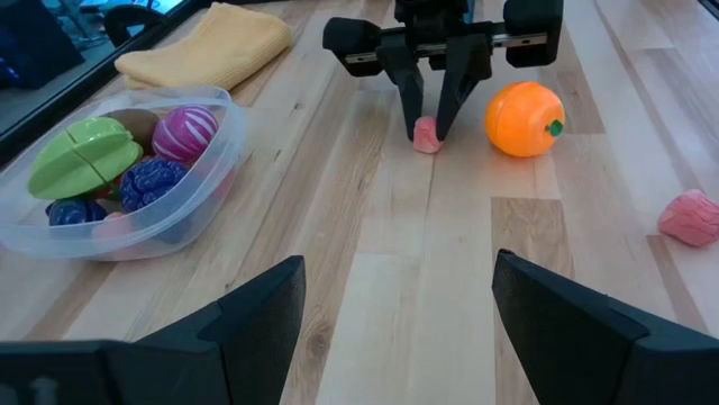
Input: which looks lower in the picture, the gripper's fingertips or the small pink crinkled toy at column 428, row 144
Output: In the picture, the gripper's fingertips appear lower than the small pink crinkled toy at column 428, row 144.
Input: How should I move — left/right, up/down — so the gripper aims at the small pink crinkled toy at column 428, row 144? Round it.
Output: Move the gripper 0.04 metres to the right and 0.00 metres up.
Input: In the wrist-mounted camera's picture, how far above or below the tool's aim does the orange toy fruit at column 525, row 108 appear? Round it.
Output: Offset is 0.03 metres up.
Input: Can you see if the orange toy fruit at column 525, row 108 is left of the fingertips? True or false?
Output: False
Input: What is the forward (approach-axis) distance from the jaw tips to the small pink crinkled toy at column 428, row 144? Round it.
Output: Something like 0.20 metres.
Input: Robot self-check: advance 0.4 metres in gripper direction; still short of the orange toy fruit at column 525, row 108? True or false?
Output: False
